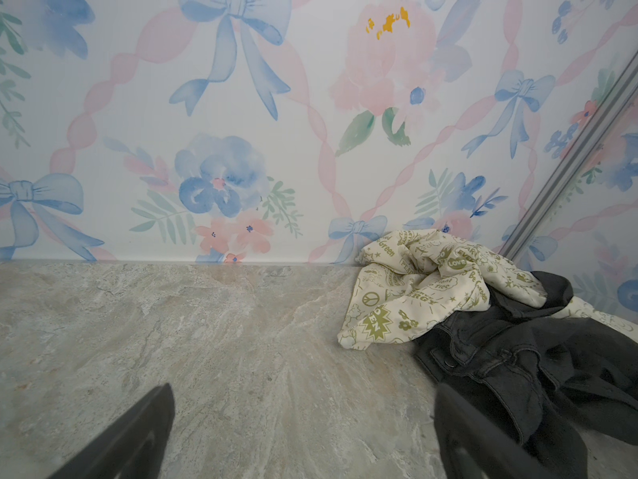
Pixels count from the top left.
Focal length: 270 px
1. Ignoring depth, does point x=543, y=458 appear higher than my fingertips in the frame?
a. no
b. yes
a
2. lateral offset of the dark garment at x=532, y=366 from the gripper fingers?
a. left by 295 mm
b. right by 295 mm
b
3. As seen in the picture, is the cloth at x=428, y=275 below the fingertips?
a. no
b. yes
a
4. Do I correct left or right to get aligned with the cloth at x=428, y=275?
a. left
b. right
b
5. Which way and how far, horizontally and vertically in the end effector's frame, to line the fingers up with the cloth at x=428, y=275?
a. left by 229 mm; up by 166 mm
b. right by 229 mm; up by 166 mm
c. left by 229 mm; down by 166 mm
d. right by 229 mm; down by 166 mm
d
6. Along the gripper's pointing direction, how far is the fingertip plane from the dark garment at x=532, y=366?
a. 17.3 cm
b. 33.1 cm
a
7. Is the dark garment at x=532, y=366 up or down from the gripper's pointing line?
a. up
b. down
b
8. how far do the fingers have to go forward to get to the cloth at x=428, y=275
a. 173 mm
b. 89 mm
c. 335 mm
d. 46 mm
c
